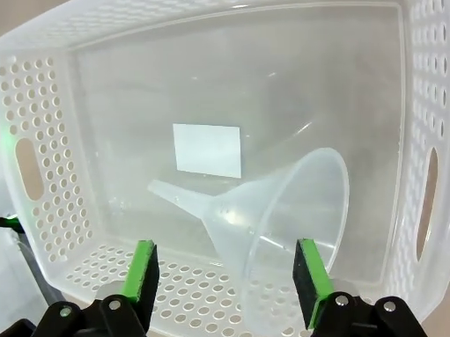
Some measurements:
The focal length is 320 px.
breadth of the white label @ [207, 150]: 3.6 centimeters
the white label @ [207, 150] depth value: 22.2 centimeters
